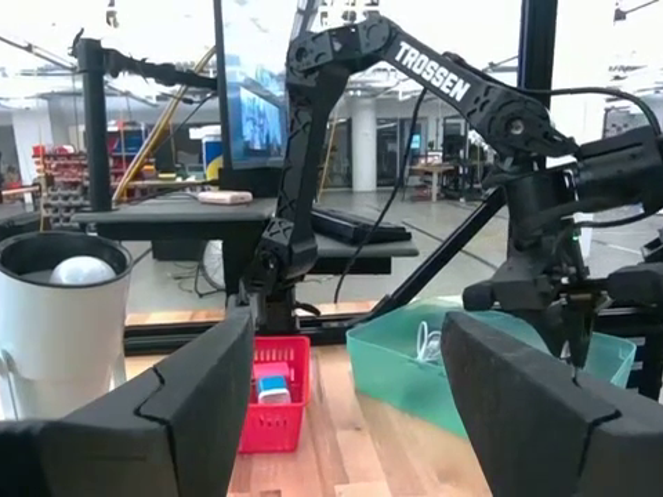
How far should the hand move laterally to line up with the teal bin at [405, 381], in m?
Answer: 0.086 right
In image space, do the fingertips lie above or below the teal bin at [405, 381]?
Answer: above
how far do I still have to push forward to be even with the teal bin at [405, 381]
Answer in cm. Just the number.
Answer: 28.3
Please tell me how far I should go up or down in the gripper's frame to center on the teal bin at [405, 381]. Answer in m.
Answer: 0.221 down
